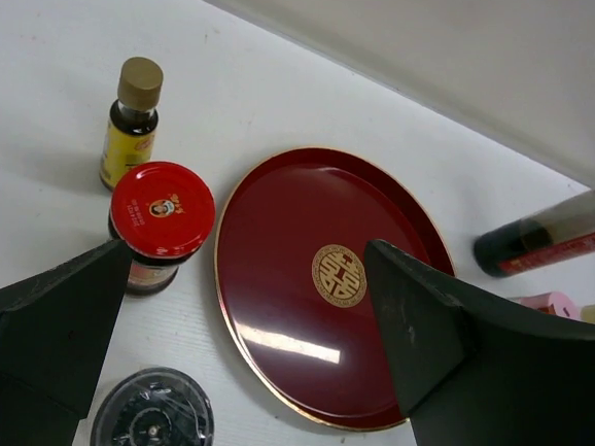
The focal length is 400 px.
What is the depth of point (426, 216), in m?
0.502
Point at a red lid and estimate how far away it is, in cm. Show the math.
Position in the image: (161, 206)
Opposite edges: (110, 209), (214, 209)
Size in the image = 214 - 110 = 104 px
Real size ≈ 6.5 cm
Distance = focal length * real size / size in the image = 400 * 6.5 / 104 = 25.0 cm
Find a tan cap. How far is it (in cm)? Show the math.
Position in the image: (140, 79)
Opposite edges: (135, 110), (145, 58)
Size in the image = sqrt((145 - 135)^2 + (110 - 58)^2) = 53 px
Real size ≈ 3.6 cm
Distance = focal length * real size / size in the image = 400 * 3.6 / 53 = 27.2 cm
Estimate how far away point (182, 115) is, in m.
0.454
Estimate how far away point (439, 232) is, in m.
0.497
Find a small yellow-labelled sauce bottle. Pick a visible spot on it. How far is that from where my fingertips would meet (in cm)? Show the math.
Where the fingertips would meet: pixel (245, 249), depth ≈ 14.9 cm
Small yellow-labelled sauce bottle: pixel (134, 115), depth ≈ 29.5 cm
Forward = object depth - fingertip depth = 29.5 - 14.9 = 14.6 cm
Right of the fingertips ≈ -8.6 cm
Down from the fingertips ≈ -8.2 cm
Straight-line distance = sqrt(forward^2 + right^2 + down^2) = sqrt(14.6^2 + (-8.6)^2 + (-8.2)^2) = 18.8 cm
